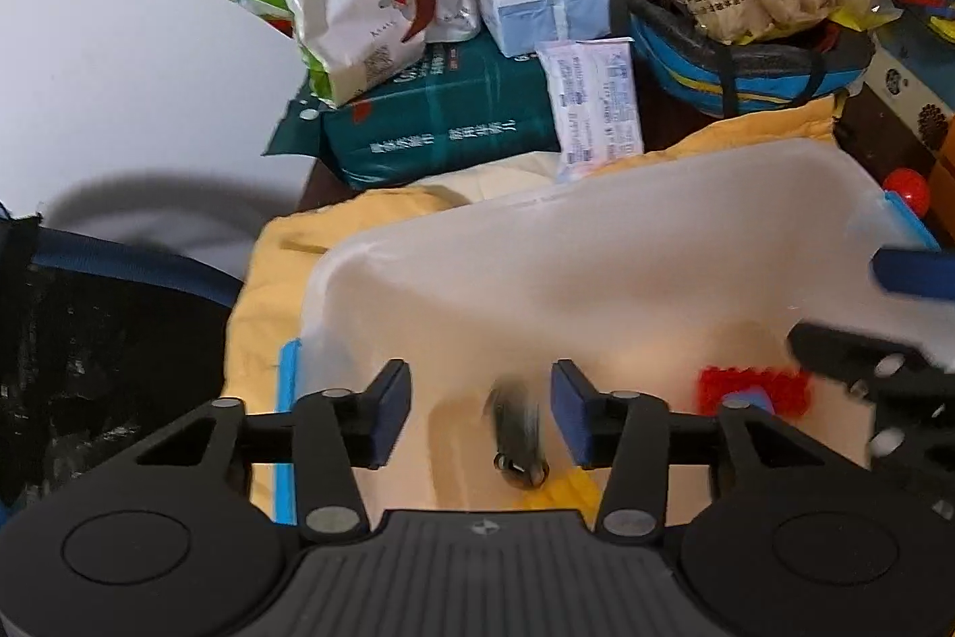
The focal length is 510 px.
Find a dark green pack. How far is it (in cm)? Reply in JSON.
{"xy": [440, 122], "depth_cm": 42.6}
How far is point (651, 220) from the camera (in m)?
0.226
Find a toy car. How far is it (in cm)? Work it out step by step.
Pixel: (515, 436)
Endpoints: (494, 439), (539, 430)
Apparent size = sqrt((539 - 494)^2 + (439 - 430)^2) = 46 px
Real size ≈ 2.6 cm
Distance = focal length * real size / apparent size = 510 * 2.6 / 46 = 28.8 cm
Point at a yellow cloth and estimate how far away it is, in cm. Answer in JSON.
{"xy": [264, 291], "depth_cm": 39.4}
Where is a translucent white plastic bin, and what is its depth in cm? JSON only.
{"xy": [615, 210], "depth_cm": 22.0}
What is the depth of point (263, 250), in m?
0.426
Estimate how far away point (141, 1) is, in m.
0.459
